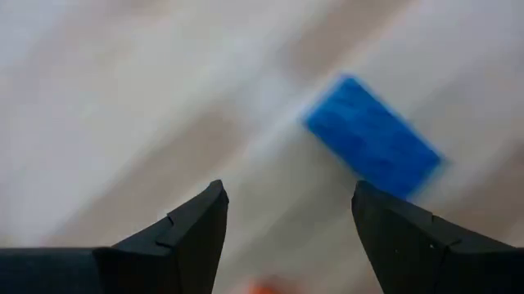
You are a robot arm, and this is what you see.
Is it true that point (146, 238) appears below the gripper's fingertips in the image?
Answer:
Yes.
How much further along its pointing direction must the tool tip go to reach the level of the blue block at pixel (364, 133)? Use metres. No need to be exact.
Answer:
0.02 metres.
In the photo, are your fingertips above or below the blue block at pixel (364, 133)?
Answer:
Below.
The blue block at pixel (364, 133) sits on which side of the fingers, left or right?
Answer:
Right.
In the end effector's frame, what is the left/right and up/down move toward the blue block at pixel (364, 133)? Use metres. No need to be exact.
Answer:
Right: 0.04 metres, then up: 0.02 metres.
